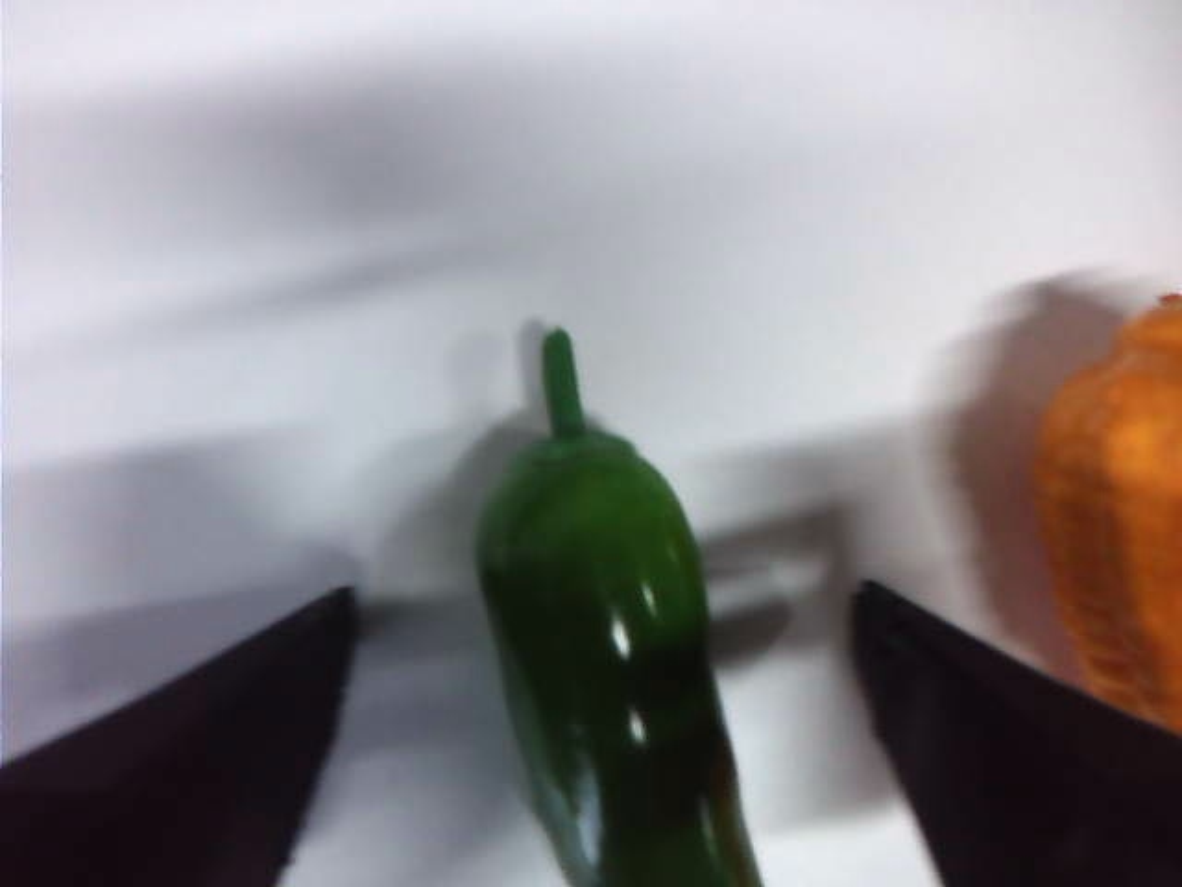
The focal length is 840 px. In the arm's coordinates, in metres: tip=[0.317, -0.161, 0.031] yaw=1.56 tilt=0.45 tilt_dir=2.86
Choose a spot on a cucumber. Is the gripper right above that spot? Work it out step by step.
Cucumber: pixel (610, 666)
Spot straight below the gripper: (604, 614)
Gap right in the image: about -0.002 m
Gap up in the image: about -0.003 m
Image right, in the arm's axes = (cos(yaw), sin(yaw)) = (cos(1.56), sin(1.56)) = (0.011, 1.000)
Image up, in the arm's axes = (-sin(yaw), cos(yaw)) = (-1.000, 0.011)
Move = gap right * image right + gap up * image up = -0.002 * (0.011, 1.000) + (-0.003) * (-1.000, 0.011) = (0.003, -0.002) m
Target = tip + move = (0.317, -0.161) + (0.003, -0.002) = (0.320, -0.163) m
Length of the move = sqrt(0.003^2 + (-0.002)^2) = 0.004 m
Lined up (within 0.02 m)? 0.004 < 0.02, so yes
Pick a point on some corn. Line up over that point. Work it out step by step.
Corn: pixel (1116, 518)
Spot straight below the gripper: (604, 614)
Gap right in the image: about 0.066 m
Gap up in the image: about 0.016 m
Image right, in the arm's axes = (cos(yaw), sin(yaw)) = (cos(1.56), sin(1.56)) = (0.011, 1.000)
Image up, in the arm's axes = (-sin(yaw), cos(yaw)) = (-1.000, 0.011)
Move = gap right * image right + gap up * image up = 0.066 * (0.011, 1.000) + 0.016 * (-1.000, 0.011) = (-0.015, 0.066) m
Target = tip + move = (0.317, -0.161) + (-0.015, 0.066) = (0.302, -0.095) m
Length of the move = sqrt((-0.015)^2 + 0.066^2) = 0.068 m
Lined up before moving (within 0.02 m)? 0.068 >= 0.02, so no
